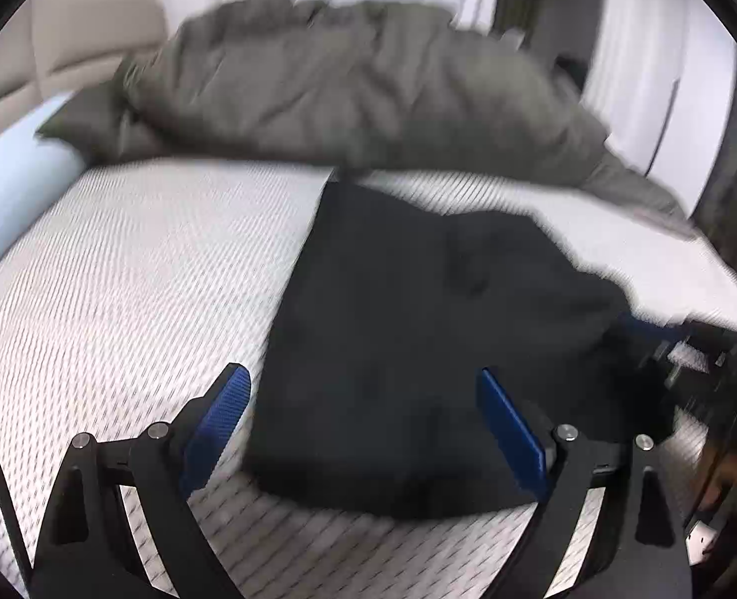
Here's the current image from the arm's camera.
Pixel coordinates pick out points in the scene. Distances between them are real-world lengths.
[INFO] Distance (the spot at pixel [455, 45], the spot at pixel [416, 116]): 18cm.
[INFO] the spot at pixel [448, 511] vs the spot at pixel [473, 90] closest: The spot at pixel [448, 511].
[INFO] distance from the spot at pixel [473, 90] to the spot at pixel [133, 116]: 60cm.
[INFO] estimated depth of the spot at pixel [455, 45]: 38cm.
